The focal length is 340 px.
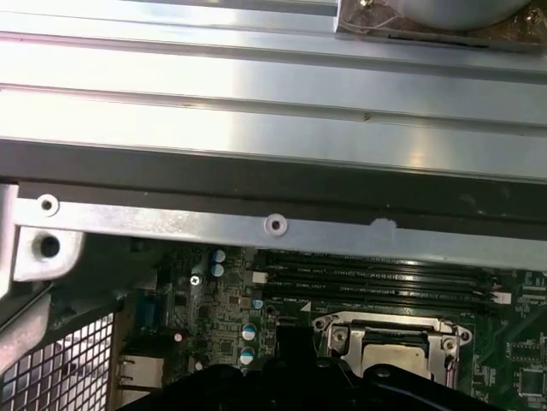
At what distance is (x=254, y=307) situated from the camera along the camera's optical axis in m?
0.217

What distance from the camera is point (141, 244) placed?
0.453ft

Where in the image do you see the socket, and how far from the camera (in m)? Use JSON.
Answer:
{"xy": [388, 342], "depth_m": 0.211}

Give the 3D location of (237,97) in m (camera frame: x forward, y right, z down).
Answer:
(0.250, -0.025, -0.083)

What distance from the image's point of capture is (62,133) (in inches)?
9.83

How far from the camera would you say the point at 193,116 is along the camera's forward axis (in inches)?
9.83

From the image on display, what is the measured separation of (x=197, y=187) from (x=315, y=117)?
19.5 centimetres

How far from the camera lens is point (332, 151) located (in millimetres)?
248

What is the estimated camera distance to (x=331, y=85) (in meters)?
0.250

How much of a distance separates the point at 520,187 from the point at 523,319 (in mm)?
197

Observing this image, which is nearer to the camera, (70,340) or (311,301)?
(70,340)

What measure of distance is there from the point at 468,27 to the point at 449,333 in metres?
0.212

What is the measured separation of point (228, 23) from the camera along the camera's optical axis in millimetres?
252

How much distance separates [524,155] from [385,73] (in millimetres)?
119

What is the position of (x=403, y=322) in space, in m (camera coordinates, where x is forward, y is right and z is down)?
(0.215, 0.084, 0.072)

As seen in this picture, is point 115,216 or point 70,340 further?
point 70,340

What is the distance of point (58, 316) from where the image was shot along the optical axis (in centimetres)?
10.0

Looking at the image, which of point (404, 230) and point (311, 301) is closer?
point (404, 230)
